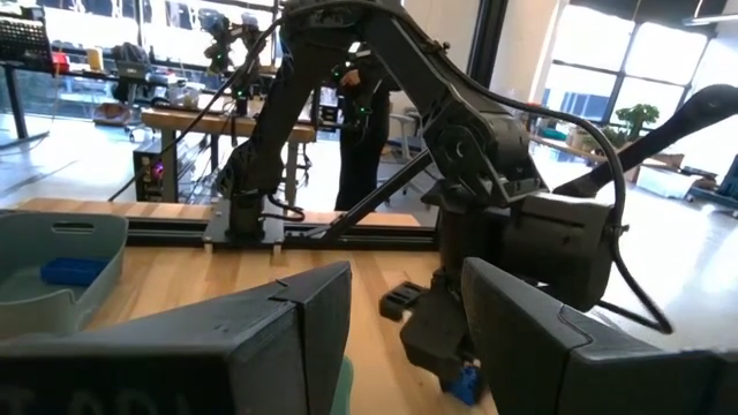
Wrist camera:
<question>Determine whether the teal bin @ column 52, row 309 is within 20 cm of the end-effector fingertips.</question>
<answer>No</answer>
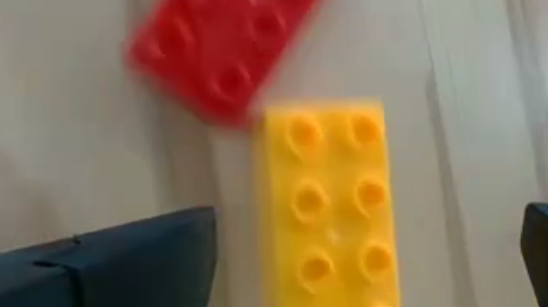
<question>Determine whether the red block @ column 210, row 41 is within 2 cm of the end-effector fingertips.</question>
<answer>No</answer>
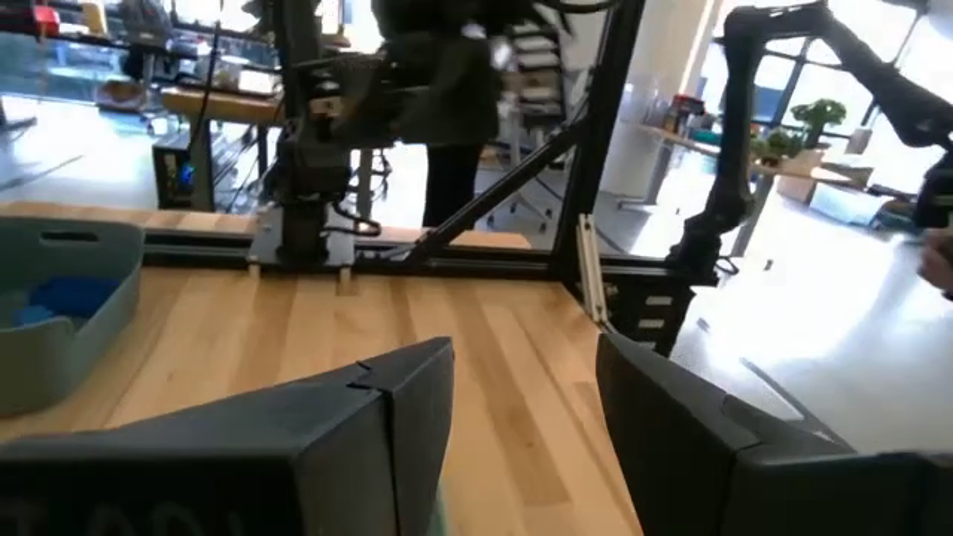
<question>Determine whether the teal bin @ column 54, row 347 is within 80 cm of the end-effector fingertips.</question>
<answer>Yes</answer>
